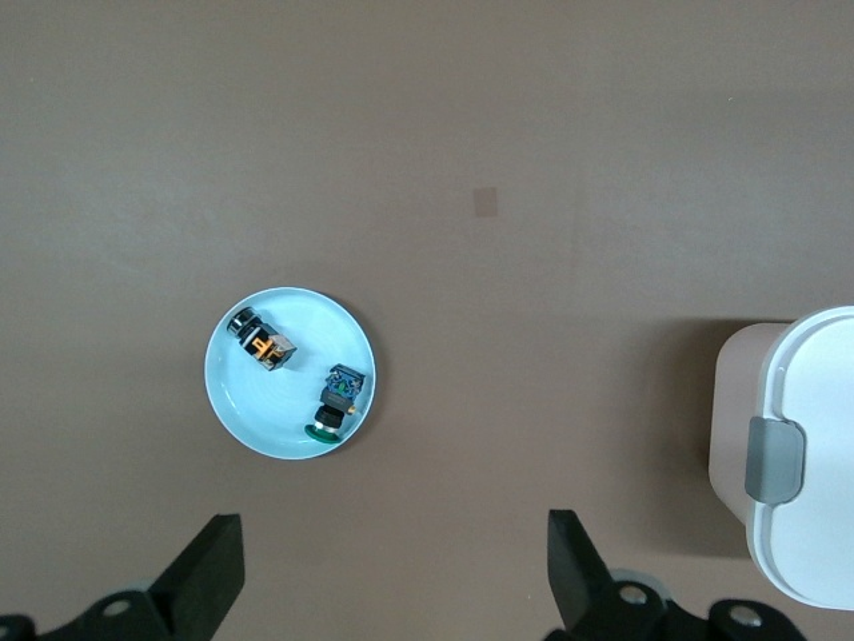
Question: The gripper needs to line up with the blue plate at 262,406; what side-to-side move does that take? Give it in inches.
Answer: left by 7.0 inches

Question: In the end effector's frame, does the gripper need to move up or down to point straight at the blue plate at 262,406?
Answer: down

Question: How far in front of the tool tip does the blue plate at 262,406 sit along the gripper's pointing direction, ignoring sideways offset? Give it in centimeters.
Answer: roughly 40.4 centimeters

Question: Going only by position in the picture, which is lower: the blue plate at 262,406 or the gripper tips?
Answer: the gripper tips

